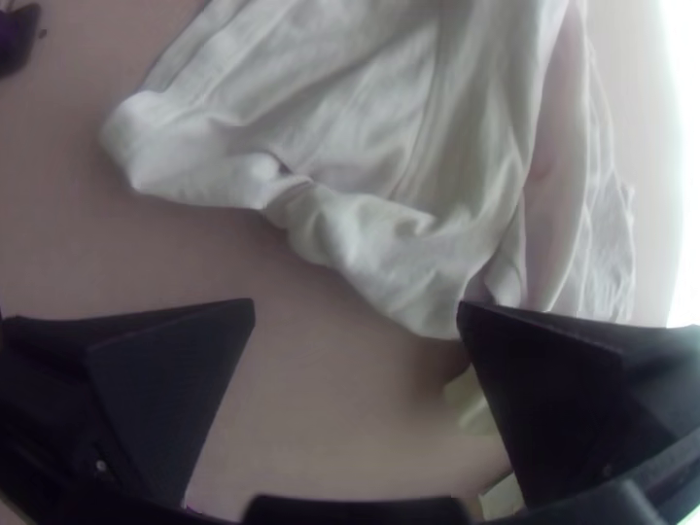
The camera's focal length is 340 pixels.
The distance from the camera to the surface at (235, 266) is 16 cm.
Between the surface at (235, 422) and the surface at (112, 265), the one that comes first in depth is the surface at (112, 265).
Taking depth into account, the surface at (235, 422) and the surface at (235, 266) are 10 cm apart.
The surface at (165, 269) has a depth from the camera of 15 cm.
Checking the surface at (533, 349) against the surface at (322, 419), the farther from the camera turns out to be the surface at (322, 419).
